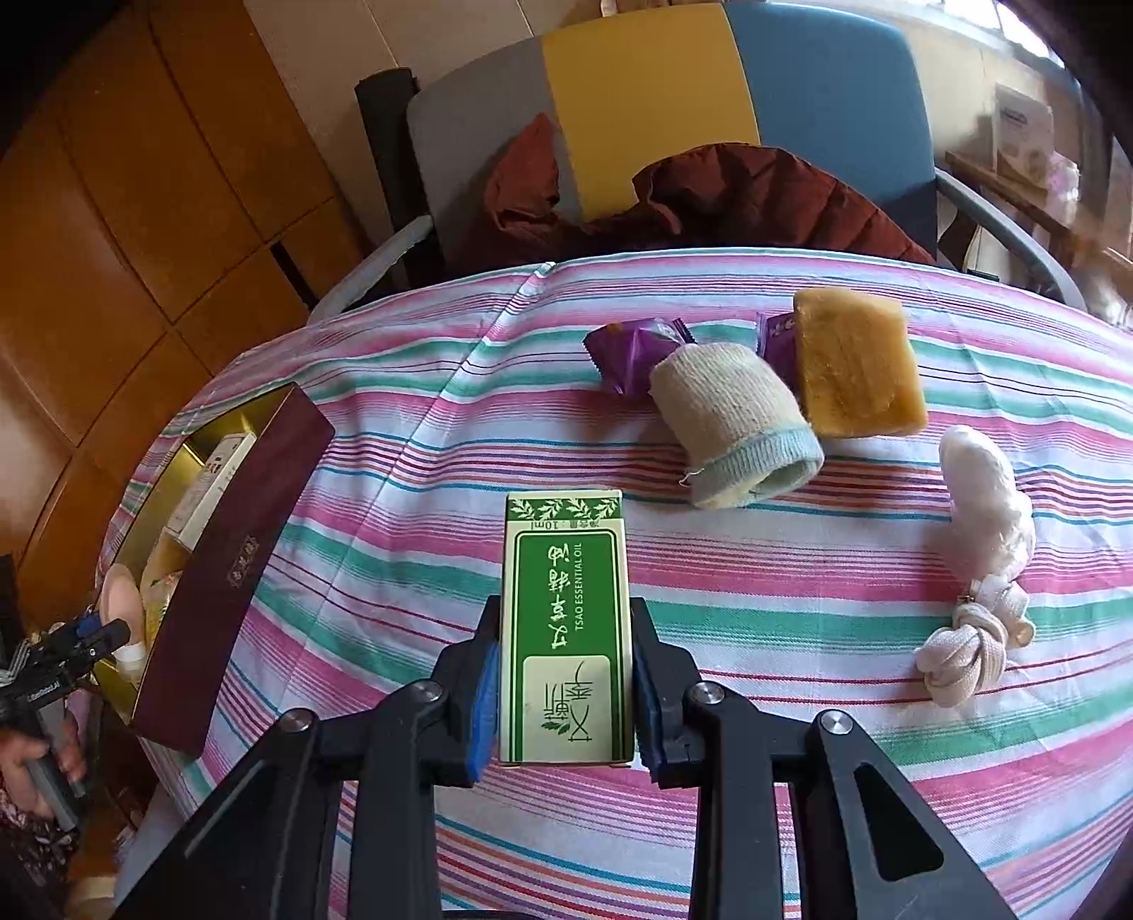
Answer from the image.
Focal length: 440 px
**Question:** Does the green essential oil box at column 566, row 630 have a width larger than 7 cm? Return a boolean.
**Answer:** false

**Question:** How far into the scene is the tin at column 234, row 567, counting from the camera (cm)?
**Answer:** 21.1 cm

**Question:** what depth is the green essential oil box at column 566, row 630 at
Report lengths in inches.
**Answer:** 3.8 in

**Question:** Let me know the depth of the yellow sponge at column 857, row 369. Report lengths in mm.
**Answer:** 144 mm

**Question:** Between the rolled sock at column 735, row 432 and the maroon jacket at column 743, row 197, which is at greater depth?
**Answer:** the maroon jacket

